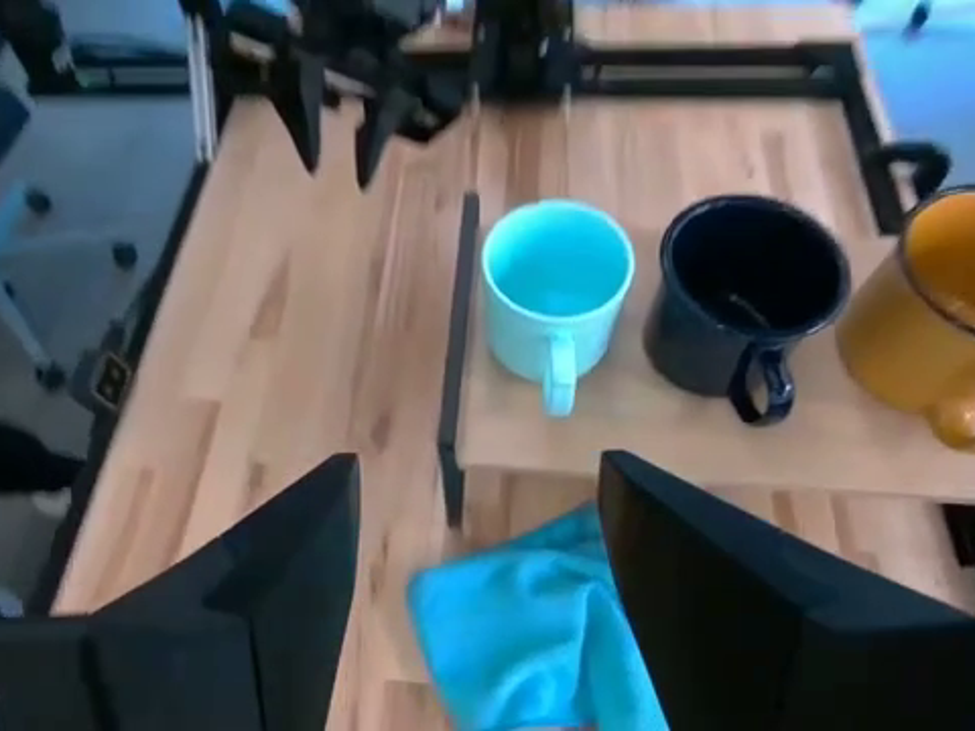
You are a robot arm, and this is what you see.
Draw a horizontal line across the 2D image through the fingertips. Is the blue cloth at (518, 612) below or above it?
below

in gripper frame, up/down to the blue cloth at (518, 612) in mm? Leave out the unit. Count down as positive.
285

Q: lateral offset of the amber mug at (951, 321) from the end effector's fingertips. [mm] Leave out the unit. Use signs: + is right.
263

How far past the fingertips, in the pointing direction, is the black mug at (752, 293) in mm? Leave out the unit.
315

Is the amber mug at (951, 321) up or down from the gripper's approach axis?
down

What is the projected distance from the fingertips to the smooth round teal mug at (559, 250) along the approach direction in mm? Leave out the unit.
323

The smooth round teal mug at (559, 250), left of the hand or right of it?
right

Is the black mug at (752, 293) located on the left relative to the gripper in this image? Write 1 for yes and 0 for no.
0

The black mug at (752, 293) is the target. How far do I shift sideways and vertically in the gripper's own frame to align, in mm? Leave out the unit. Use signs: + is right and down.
[199, 48]

